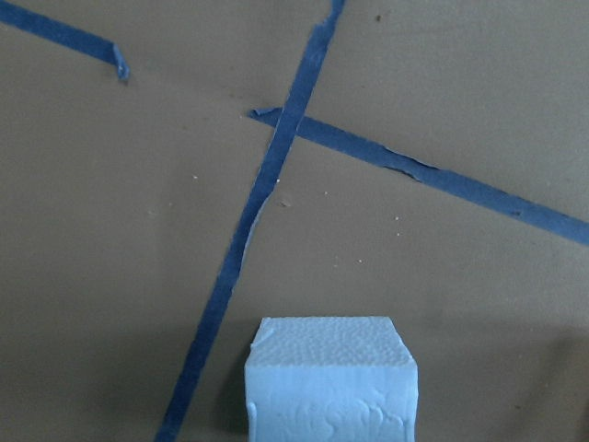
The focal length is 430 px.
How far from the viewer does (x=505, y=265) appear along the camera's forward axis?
19.7 cm

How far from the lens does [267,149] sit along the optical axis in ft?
0.65

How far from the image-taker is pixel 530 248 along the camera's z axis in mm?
196

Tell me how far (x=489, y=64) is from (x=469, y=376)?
0.14 metres

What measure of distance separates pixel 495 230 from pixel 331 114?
93mm

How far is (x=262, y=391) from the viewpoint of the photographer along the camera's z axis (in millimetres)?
145

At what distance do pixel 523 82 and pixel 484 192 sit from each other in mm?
52

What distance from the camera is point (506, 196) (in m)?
0.20

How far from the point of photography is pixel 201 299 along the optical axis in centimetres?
20.5

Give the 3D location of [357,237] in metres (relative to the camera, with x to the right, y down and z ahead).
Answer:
(0.029, 0.008, 0.200)

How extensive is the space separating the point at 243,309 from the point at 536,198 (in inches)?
5.73

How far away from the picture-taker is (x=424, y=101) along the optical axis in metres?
0.19

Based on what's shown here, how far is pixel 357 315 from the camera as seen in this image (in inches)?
7.95

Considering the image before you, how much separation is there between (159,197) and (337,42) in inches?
4.32

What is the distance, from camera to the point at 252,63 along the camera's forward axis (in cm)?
19.7

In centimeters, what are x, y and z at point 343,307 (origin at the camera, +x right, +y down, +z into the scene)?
(2.3, 4.2, 20.2)

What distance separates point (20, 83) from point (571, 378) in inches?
11.67

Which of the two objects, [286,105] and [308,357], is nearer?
[308,357]

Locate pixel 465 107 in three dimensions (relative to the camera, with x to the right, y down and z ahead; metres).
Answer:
(0.077, -0.051, 0.194)

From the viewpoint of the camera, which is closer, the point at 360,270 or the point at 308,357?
the point at 308,357
